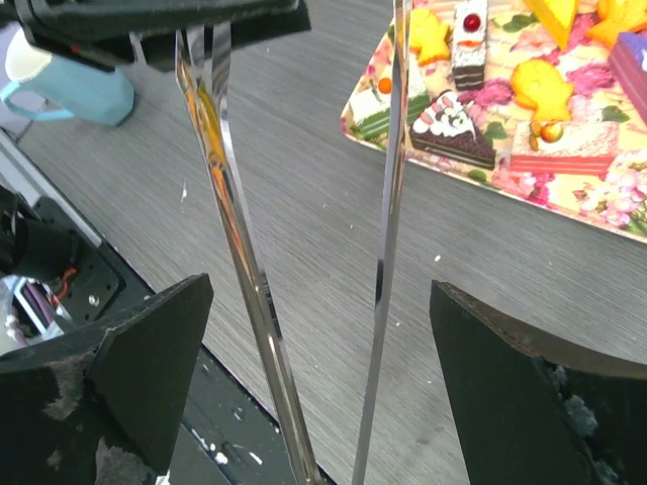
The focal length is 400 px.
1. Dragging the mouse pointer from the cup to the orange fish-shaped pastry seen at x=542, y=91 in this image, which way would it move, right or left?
Right
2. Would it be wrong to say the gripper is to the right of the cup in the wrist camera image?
No
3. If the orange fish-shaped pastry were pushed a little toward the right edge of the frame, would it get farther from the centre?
Yes
